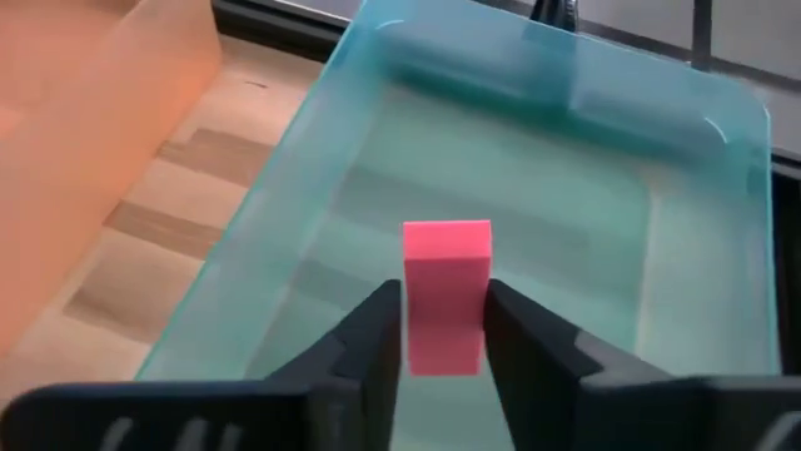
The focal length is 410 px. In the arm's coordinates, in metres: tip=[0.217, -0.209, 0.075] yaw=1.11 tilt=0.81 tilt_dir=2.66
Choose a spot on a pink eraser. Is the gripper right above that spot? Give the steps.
Pink eraser: at (446, 295)
Going straight down, the gripper lands at: (446, 295)
Gap right in the picture ~ -0.002 m
Gap up in the picture ~ -0.003 m
Picture right, in the arm's axes = (cos(yaw), sin(yaw)) = (cos(1.11), sin(1.11)) = (0.445, 0.896)
Picture up, in the arm's axes = (-sin(yaw), cos(yaw)) = (-0.896, 0.445)
Move = gap right * picture right + gap up * picture up = -0.002 * (0.445, 0.896) + (-0.003) * (-0.896, 0.445) = (0.002, -0.003) m
New position = tip + move = (0.217, -0.209) + (0.002, -0.003) = (0.219, -0.212) m
Length of the move = sqrt(0.002**2 + (-0.003)**2) = 0.004 m
Lined up (within 0.02 m)? 0.004 < 0.02, so yes
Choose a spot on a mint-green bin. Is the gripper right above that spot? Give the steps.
Mint-green bin: at (701, 251)
Going straight down, the gripper lands at: (446, 295)
Gap right in the picture ~ 0.141 m
Gap up in the picture ~ 0.047 m
Picture right, in the arm's axes = (cos(yaw), sin(yaw)) = (cos(1.11), sin(1.11)) = (0.445, 0.896)
Picture up, in the arm's axes = (-sin(yaw), cos(yaw)) = (-0.896, 0.445)
Move = gap right * picture right + gap up * picture up = 0.141 * (0.445, 0.896) + 0.047 * (-0.896, 0.445) = (0.021, 0.147) m
New position = tip + move = (0.217, -0.209) + (0.021, 0.147) = (0.238, -0.062) m
Length of the move = sqrt(0.021**2 + 0.147**2) = 0.148 m
Lined up (within 0.02 m)? 0.148 >= 0.02, so no
